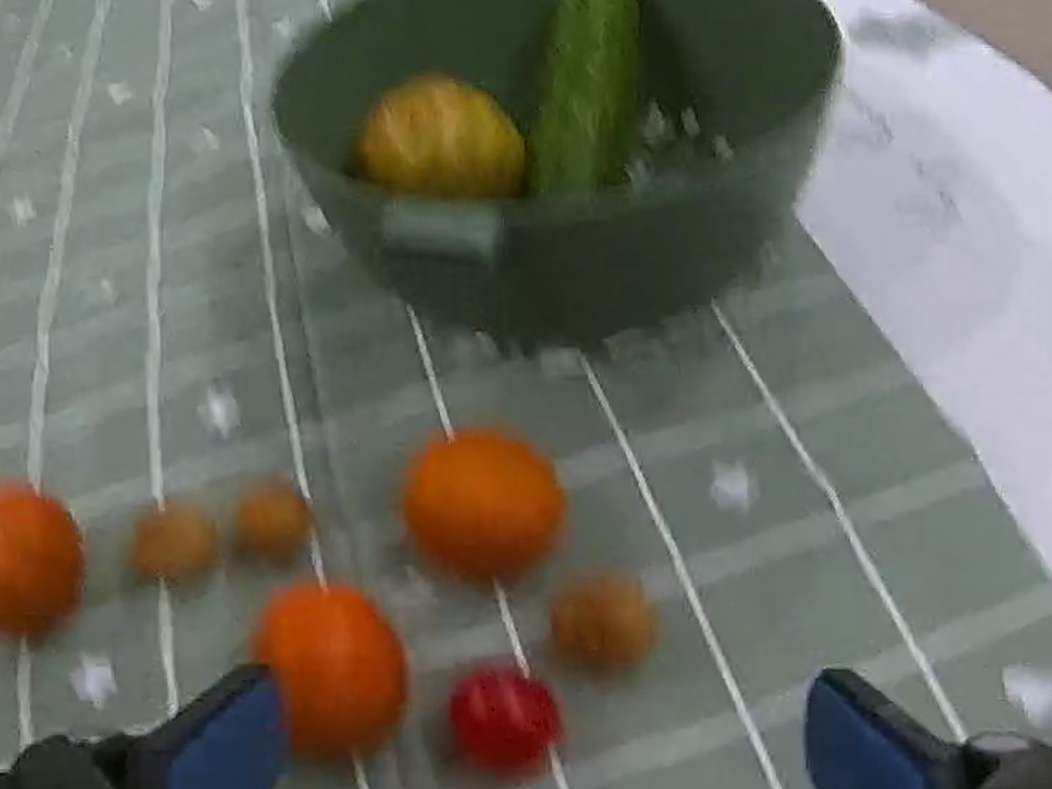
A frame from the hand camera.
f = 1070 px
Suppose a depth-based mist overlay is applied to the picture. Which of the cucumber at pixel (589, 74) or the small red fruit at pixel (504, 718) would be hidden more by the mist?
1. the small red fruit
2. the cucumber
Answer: 2.
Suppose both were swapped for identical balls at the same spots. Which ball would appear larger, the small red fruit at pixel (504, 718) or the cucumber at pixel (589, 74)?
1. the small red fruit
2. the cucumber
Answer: 1.
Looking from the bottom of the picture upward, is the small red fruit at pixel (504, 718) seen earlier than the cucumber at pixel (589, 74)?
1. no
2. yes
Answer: 2.
